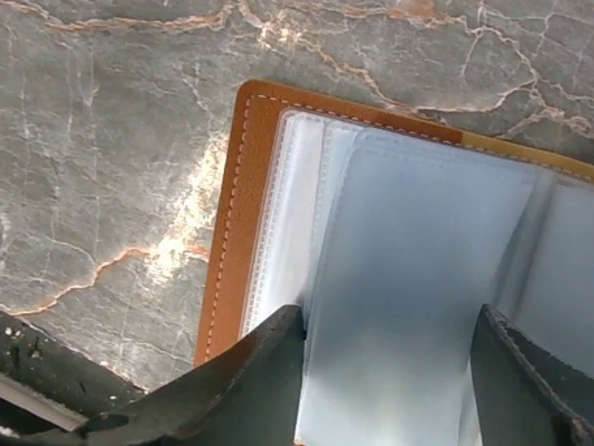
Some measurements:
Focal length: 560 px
> Along the viewing direction, how far away is the spot at (21, 254)?
0.176 m
> In this picture, how far from the camera is the spot at (340, 50)?
0.147 m
> How far away from the viewer does the spot at (551, 248) sit?
0.125 m
